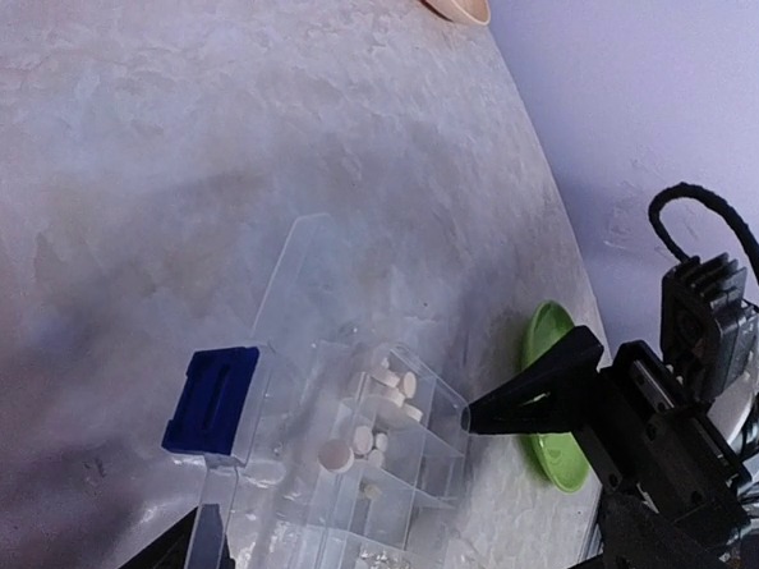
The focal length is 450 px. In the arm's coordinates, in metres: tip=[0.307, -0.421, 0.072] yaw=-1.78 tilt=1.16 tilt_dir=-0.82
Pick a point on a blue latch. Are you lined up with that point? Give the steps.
Blue latch: at (202, 427)
Where the gripper would land, going straight down: (259, 514)
Error right in the picture ≈ -0.039 m
Error up in the picture ≈ 0.022 m
Picture right, in the arm's axes = (cos(yaw), sin(yaw)) = (cos(-1.78), sin(-1.78)) = (-0.208, -0.978)
Picture up, in the arm's axes = (-sin(yaw), cos(yaw)) = (0.978, -0.208)
Move = error right × picture right + error up × picture up = -0.039 × (-0.208, -0.978) + 0.022 × (0.978, -0.208) = (0.030, 0.034) m
Goal = tip + move = (0.307, -0.421) + (0.030, 0.034) = (0.337, -0.387) m
Distance to move = √(0.030² + 0.034²) = 0.045 m
Lined up (within 0.02 m)? 0.045 ≥ 0.02, so no
